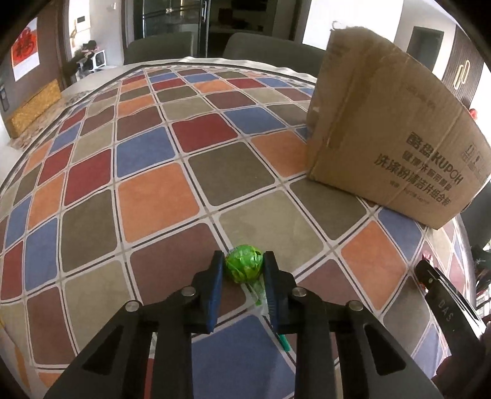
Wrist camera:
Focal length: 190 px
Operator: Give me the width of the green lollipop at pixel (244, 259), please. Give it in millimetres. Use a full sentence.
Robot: To fit around the green lollipop at pixel (244, 259), the fingers should spread 22 millimeters.
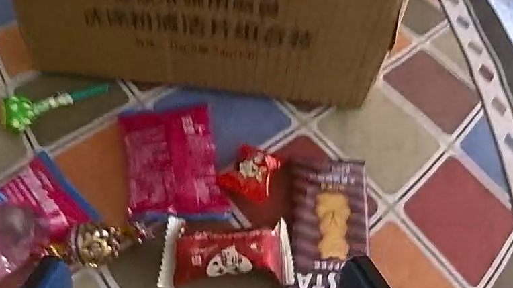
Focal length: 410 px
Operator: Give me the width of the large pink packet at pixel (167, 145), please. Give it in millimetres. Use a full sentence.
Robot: To fit around the large pink packet at pixel (167, 145), the fingers should spread 47 millimeters.
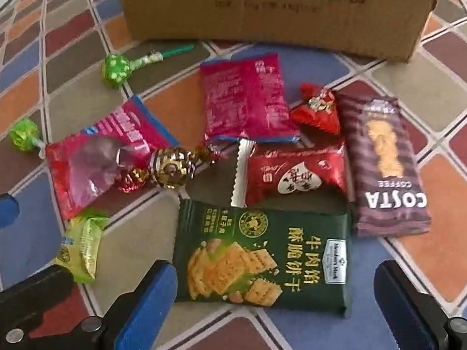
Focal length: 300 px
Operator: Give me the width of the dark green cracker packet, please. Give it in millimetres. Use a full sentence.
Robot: To fit around the dark green cracker packet, the fingers should spread 45 millimeters.
